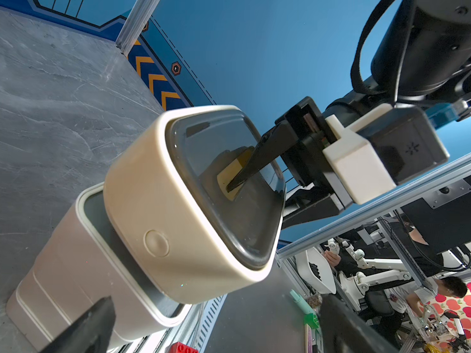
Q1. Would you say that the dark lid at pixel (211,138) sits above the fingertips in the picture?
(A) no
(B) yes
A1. B

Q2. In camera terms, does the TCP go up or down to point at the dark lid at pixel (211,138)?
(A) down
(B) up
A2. B

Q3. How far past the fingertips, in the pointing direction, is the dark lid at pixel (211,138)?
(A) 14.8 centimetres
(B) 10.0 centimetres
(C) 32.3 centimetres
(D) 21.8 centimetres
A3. B

